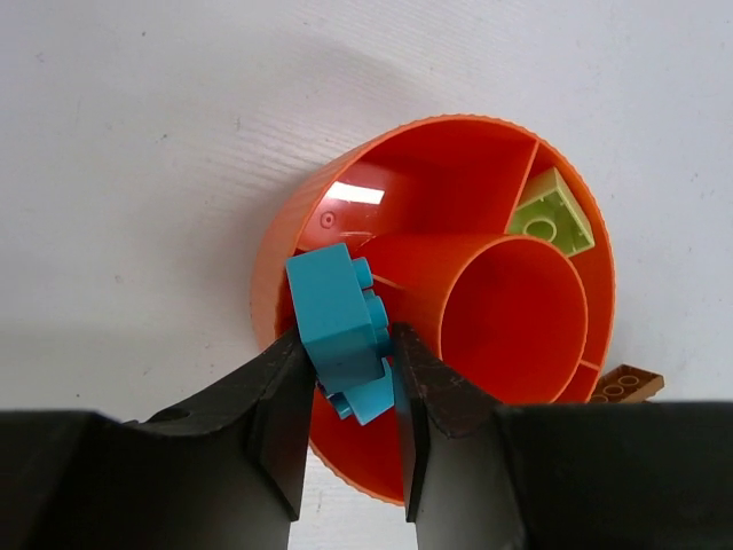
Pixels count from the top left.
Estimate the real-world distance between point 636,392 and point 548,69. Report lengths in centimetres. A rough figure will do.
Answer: 22 cm
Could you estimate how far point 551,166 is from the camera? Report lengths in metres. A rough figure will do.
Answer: 0.18 m
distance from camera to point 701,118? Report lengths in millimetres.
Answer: 346 mm
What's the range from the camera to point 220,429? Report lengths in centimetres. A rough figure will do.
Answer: 6 cm
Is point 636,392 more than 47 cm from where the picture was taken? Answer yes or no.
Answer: no
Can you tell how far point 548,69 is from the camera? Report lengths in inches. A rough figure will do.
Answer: 11 in
